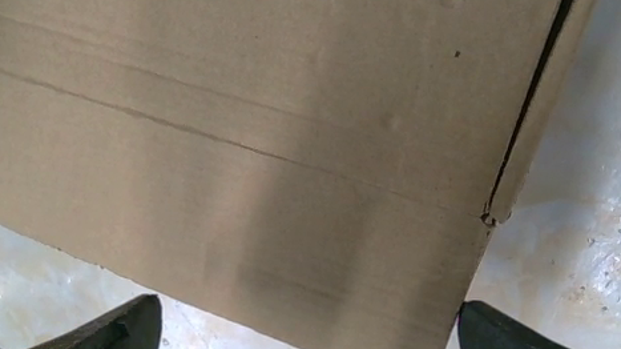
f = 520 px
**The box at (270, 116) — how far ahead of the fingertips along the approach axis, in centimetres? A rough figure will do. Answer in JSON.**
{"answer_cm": 4}

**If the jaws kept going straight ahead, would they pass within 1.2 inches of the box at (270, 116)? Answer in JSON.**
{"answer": false}

